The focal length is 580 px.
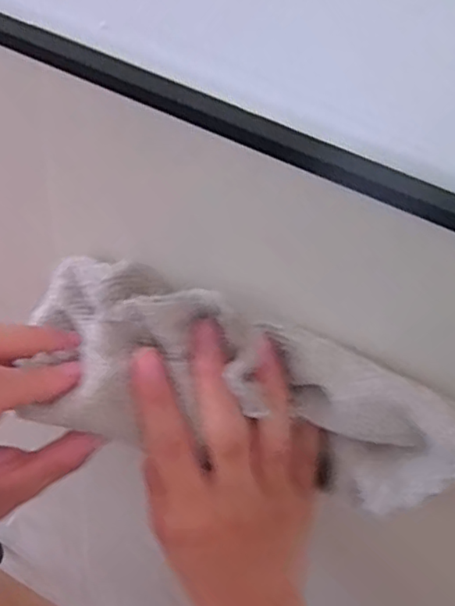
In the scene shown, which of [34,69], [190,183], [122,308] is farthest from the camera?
[190,183]

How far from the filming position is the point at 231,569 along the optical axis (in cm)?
25.9

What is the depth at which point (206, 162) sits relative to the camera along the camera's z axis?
521 millimetres

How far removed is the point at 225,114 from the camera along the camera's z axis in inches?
7.92

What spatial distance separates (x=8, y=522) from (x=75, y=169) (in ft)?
1.552

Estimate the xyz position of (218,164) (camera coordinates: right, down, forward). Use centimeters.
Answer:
(-1.1, -11.1, 51.6)

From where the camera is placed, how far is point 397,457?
0.234 meters

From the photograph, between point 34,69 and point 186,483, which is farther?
point 34,69

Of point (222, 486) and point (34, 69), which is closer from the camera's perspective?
point (222, 486)

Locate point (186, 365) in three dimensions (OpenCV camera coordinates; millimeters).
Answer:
(-17, 26, 236)

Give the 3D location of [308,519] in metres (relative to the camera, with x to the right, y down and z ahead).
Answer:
(0.040, 0.106, 0.277)

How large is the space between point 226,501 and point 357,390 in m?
0.075

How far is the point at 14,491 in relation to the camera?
0.255 metres

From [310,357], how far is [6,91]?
0.313 metres

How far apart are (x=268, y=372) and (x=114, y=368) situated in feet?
0.206

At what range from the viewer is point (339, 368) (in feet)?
0.734

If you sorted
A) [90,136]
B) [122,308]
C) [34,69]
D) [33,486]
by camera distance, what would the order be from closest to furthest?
[122,308] → [33,486] → [34,69] → [90,136]

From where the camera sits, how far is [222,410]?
236 mm

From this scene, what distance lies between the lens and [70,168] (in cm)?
48.3

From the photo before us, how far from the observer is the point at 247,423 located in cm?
23.7

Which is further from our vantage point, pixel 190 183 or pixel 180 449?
pixel 190 183

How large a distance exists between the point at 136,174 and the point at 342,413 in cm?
34.2

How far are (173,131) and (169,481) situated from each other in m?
0.331
